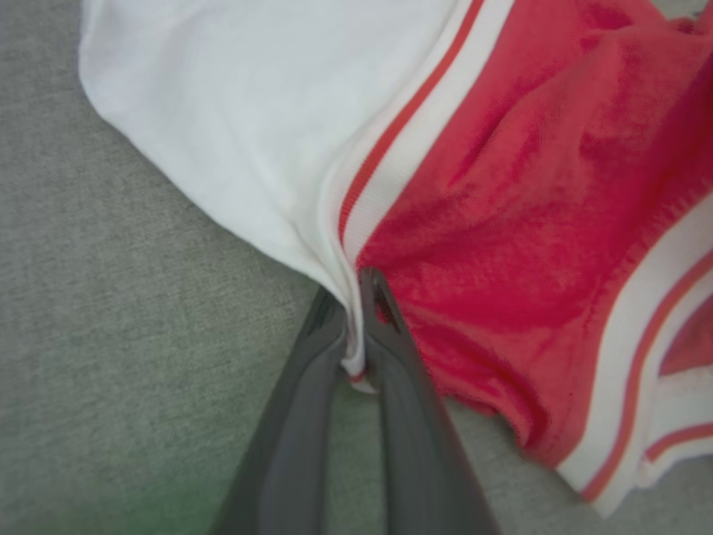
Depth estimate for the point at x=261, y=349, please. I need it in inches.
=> 3 in
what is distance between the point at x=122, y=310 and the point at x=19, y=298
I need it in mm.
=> 25 mm
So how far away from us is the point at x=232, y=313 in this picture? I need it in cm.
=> 9 cm
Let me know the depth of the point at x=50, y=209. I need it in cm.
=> 8 cm
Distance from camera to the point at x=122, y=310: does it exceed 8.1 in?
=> no
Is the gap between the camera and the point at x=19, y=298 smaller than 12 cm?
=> yes
